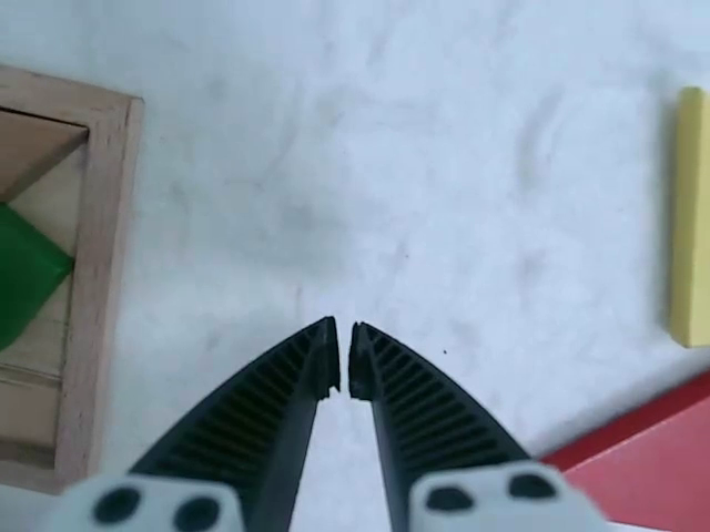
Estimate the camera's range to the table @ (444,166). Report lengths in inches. I'd estimate 5.1 in.
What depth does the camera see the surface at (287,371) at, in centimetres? That's 11.0 cm.
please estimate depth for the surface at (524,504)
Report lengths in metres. About 0.074 m from the camera.
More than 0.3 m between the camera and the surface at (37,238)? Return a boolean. False
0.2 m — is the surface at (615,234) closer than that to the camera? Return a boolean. True
